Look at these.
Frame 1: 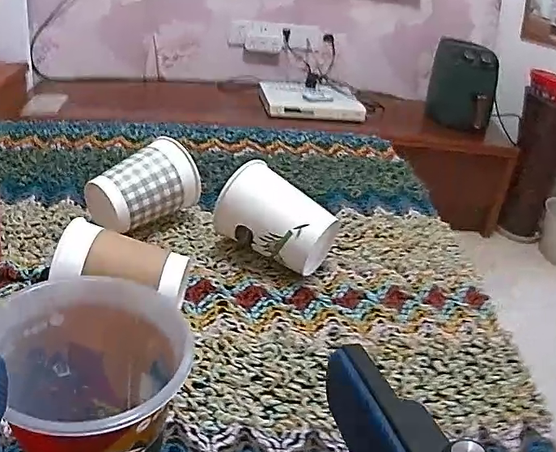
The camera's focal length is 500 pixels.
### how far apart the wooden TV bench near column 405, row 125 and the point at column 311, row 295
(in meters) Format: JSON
{"value_m": 1.38}

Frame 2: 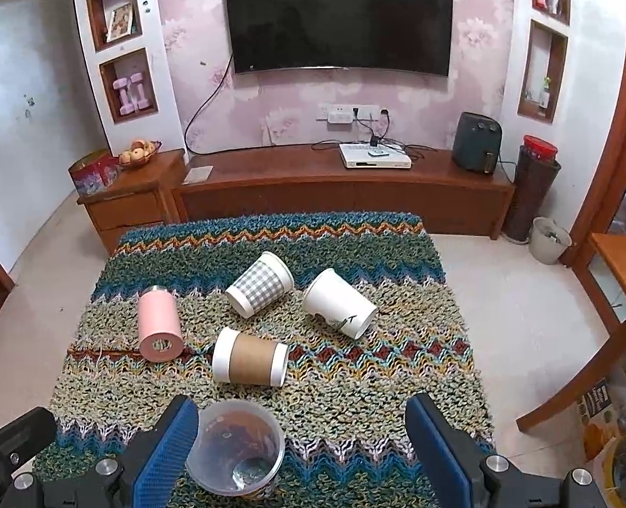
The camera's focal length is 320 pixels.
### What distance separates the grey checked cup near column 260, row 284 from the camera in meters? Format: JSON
{"value_m": 0.45}

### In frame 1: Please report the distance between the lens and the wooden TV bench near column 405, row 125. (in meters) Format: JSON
{"value_m": 1.65}

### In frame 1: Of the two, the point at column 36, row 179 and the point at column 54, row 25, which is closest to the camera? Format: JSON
{"value": "point at column 36, row 179"}

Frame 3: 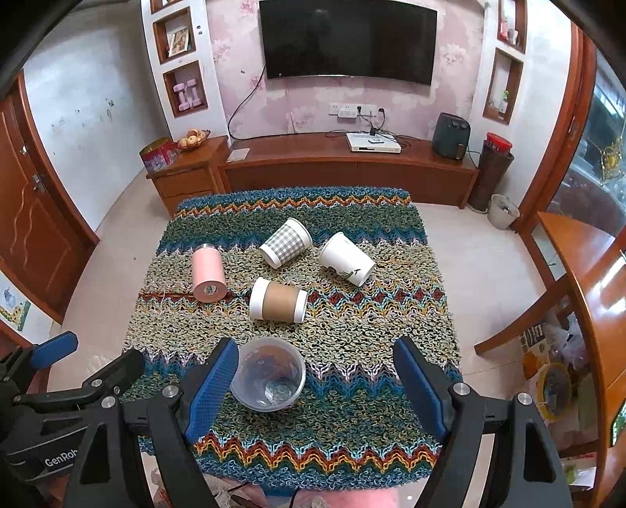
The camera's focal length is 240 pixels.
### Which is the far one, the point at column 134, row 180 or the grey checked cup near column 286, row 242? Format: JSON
{"value": "point at column 134, row 180"}

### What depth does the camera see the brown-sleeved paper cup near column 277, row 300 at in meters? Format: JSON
{"value_m": 0.37}

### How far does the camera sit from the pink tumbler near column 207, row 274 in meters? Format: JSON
{"value_m": 0.40}

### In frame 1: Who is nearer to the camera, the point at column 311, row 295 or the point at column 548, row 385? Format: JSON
{"value": "point at column 311, row 295"}

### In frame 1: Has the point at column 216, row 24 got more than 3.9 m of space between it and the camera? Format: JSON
{"value": false}

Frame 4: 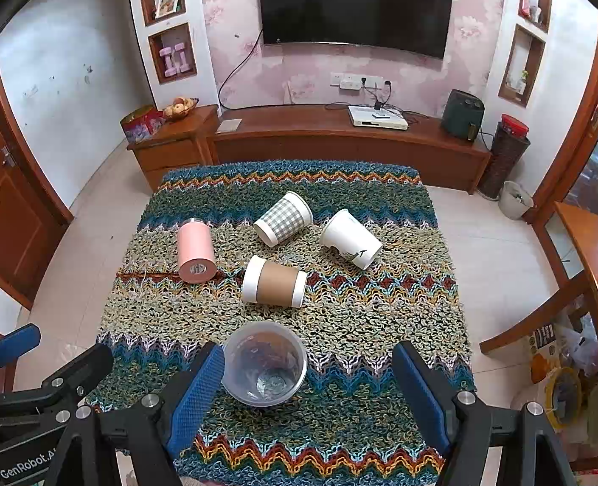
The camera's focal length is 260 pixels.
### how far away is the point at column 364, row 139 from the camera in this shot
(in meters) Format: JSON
{"value_m": 1.35}

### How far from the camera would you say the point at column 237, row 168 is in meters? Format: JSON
{"value_m": 0.63}

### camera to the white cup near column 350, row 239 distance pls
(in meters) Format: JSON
{"value_m": 0.40}

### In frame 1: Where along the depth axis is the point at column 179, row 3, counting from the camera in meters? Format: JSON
{"value_m": 1.62}

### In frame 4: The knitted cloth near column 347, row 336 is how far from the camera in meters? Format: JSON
{"value_m": 0.36}

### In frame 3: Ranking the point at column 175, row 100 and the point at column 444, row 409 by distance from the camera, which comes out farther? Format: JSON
{"value": "point at column 175, row 100"}

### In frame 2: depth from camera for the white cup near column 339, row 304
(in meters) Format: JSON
{"value_m": 0.42}

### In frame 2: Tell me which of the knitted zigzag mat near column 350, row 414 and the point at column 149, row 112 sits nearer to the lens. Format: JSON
{"value": "knitted zigzag mat near column 350, row 414"}

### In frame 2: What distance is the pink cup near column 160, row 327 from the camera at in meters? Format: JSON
{"value_m": 0.39}

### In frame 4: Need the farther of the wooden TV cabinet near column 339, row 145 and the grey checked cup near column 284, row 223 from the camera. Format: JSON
{"value": "wooden TV cabinet"}

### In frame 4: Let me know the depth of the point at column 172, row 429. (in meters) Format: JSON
{"value_m": 0.05}

